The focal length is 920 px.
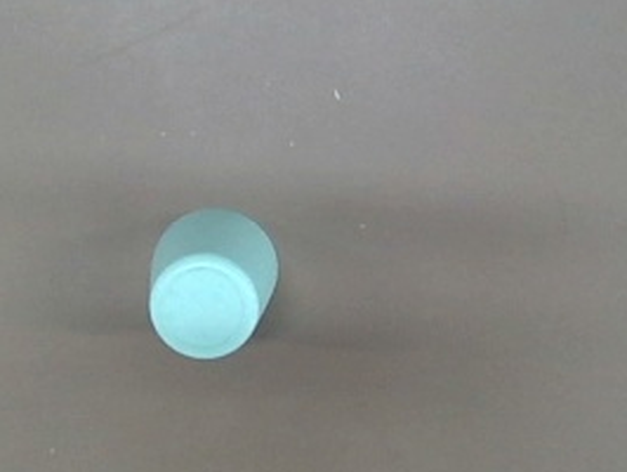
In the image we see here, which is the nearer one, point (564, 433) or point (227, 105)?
point (227, 105)

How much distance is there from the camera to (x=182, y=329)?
0.476m

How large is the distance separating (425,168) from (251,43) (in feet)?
0.418

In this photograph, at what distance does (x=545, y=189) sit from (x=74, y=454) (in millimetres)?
335

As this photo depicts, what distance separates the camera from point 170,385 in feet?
1.870

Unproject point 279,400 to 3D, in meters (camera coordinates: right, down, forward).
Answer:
(-0.022, 0.102, 0.575)

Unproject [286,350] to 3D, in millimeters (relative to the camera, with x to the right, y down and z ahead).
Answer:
(-17, 70, 569)

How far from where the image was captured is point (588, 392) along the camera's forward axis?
58.3cm

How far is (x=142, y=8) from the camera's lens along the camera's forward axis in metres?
0.521

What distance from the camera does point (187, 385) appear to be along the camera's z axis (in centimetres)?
57.1

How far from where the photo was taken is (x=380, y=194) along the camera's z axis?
55.1cm

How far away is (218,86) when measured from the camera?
0.533 meters

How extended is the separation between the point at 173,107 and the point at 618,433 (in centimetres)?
34.4

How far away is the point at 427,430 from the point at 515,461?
0.060 m

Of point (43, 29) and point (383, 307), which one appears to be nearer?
point (43, 29)

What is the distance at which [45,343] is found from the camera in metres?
0.561

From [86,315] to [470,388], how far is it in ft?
0.795

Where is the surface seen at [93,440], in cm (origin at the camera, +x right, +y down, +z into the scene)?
(-13.9, 12.8, 57.5)

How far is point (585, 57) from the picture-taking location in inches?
21.22

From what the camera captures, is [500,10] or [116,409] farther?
[116,409]

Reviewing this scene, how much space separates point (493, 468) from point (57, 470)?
276 millimetres
